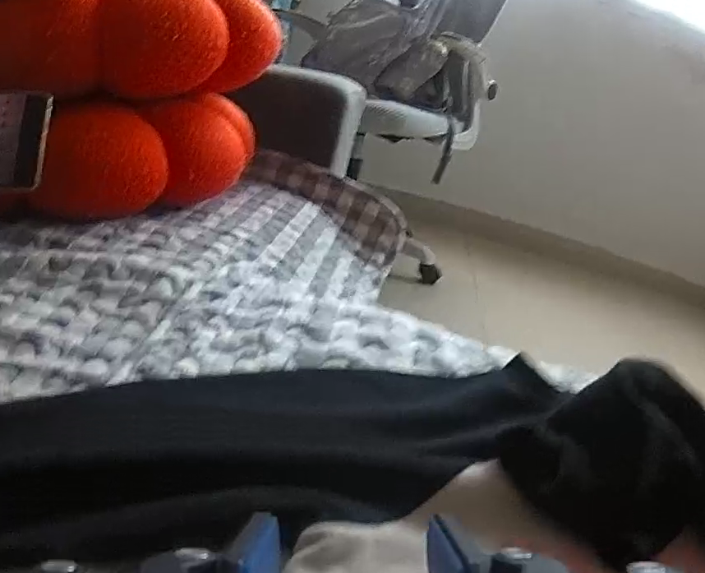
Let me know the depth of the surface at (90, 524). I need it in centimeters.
It's roughly 17.4 centimeters from the lens.
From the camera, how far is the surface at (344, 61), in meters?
I'd say 1.507 meters.
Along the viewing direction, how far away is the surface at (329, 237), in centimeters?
Looks like 68.5 centimeters.
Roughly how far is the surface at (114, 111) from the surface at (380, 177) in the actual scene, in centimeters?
Looks like 181.2 centimeters.
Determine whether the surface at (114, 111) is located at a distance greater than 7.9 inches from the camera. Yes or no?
Yes
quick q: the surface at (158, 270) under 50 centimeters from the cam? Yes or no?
Yes
